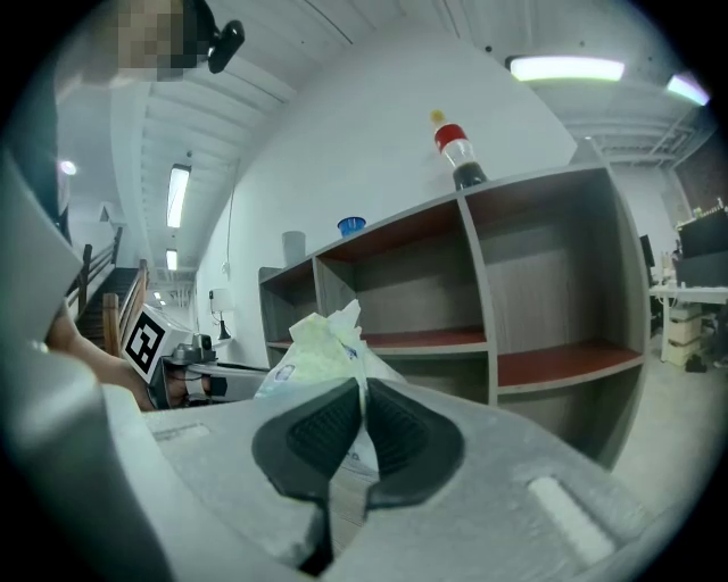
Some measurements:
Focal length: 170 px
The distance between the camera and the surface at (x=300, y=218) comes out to 25 inches.
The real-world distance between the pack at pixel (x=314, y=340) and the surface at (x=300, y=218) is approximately 26 inches.
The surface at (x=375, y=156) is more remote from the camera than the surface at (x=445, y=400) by 15 inches.
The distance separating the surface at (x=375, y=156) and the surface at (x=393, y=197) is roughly 7 inches.
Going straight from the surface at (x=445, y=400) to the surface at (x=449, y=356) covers 12 inches.
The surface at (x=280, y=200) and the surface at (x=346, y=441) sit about 37 inches from each other.
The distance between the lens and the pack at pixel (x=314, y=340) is 5 inches.
